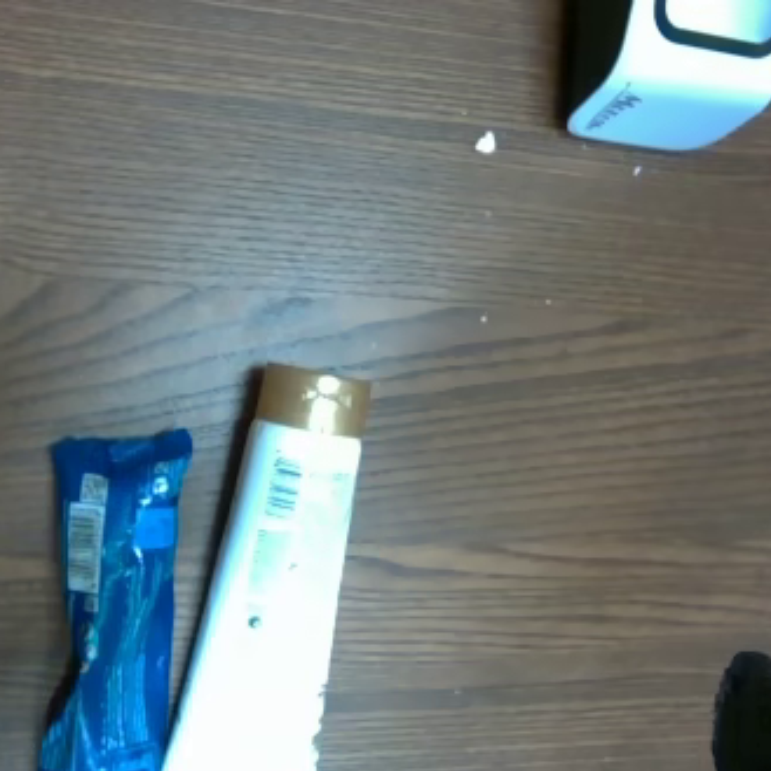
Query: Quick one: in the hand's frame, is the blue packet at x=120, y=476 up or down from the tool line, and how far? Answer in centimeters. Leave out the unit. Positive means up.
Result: -8.8
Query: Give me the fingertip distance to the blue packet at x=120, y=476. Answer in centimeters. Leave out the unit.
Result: 23.7
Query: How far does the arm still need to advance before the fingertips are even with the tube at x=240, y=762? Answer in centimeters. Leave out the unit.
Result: 17.0
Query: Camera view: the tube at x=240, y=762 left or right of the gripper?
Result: left
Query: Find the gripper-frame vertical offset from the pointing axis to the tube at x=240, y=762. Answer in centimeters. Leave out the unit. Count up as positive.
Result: -21.6
